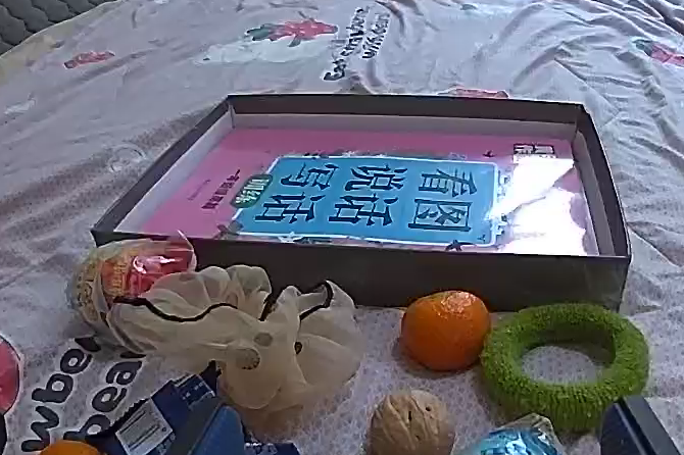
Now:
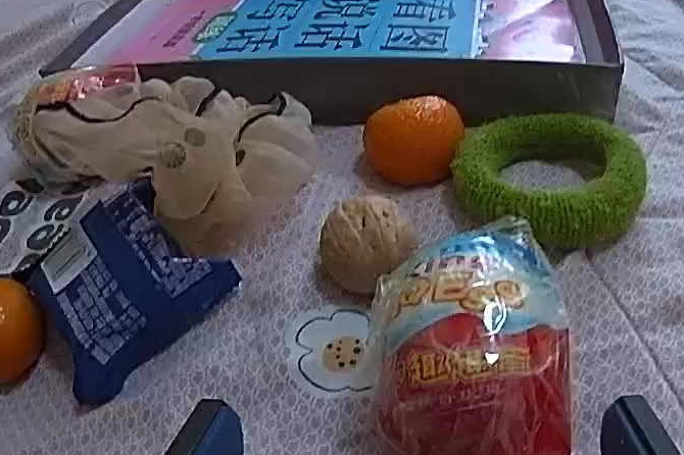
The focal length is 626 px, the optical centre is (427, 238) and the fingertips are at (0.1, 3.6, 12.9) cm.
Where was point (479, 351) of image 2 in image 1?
out of view
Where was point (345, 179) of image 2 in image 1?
[386, 364]
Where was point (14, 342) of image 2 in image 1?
out of view
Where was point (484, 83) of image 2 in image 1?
[506, 270]
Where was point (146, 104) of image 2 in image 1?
[221, 309]
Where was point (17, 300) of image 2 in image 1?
out of view
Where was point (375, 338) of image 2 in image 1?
out of view
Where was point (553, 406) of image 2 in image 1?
out of view
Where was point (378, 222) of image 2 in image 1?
[422, 416]
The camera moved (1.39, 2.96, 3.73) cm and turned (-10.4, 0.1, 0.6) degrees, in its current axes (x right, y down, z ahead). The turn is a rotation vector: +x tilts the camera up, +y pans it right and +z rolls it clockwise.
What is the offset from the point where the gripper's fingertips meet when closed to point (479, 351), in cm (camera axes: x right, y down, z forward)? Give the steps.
In image 1: out of view, so can't triangulate
Depth by eye ≈ 14.0 cm
Right of the camera = (x - centre x) × depth / focal length = (479 - 427) × 14.0 / 626 = 1.2 cm
Down from the camera = (y - centre y) × depth / focal length = (351 - 238) × 14.0 / 626 = 2.5 cm
Offset = (right, down, depth) - fingertips = (1.2, 2.5, 14.0) - (0.1, 3.6, 12.9) = (1.1, -1.1, 1.1) cm
Between the fingers? maybe
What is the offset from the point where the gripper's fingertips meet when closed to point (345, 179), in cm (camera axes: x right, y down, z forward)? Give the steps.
In image 1: (386, 364)
Lens distortion: small
Corrected for the turn = (386, 364) rotated by (10.4, -0.1, -0.6) degrees = (386, 249)
Shift in y = 249 - 179 = 70 px
Pixels from centre = 249 - 238 = 11 px
Depth = (focal length × move down - pixels from centre × move ahead) / shift = (626 × 2.96 - 11 × 3.73) / 70 = (1852.96 - 41.03) / 70 = 1811.93 / 70 = 25.9 cm
Right of the camera = (x - centre x) × depth / focal length = (345 - 427) × 25.9 / 626 = -3.4 cm
Down from the camera = (y - centre y) × depth / focal length = (179 - 238) × 25.9 / 626 = -2.4 cm
Offset = (right, down, depth) - fingertips = (-3.4, -2.4, 25.9) - (0.1, 3.6, 12.9) = (-3.5, -6.0, 13.0) cm
Between the fingers? no
